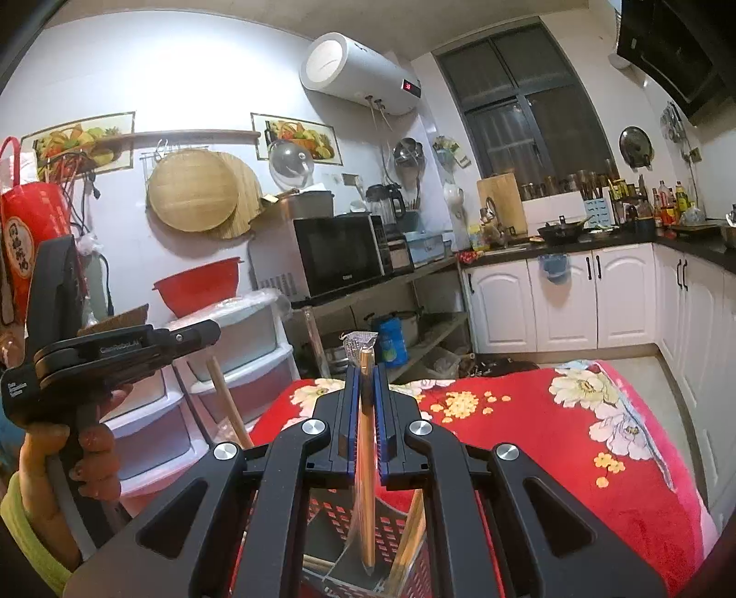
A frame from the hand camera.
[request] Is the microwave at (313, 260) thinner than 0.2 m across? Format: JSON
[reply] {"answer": false}
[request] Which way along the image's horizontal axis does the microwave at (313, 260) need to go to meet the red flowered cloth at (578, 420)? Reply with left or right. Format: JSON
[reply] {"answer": "right"}
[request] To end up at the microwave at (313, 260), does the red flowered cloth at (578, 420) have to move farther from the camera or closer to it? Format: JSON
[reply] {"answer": "farther"}
